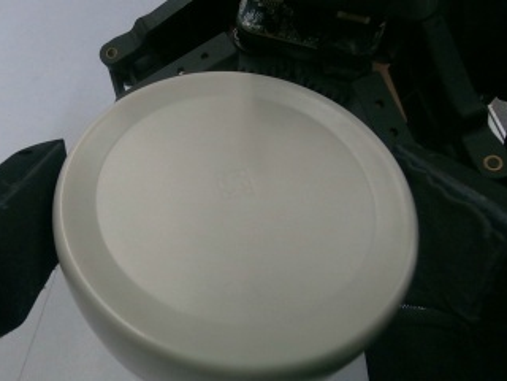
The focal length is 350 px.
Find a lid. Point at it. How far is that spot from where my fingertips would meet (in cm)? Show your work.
Where the fingertips would meet: at (219, 175), depth ~ 10.8 cm
Lid: at (235, 219), depth ~ 7.4 cm
Ahead = object depth - fingertip depth = 7.4 - 10.8 = -3.4 cm
Right of the fingertips ~ 0.2 cm
Down from the fingertips ~ 1.1 cm
Distance = sqrt(ahead**2 + right**2 + down**2) = sqrt((-3.4)**2 + 0.2**2 + 1.1**2) = 3.6 cm
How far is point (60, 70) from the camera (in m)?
0.348
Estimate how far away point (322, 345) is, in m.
0.060
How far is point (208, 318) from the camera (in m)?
0.063
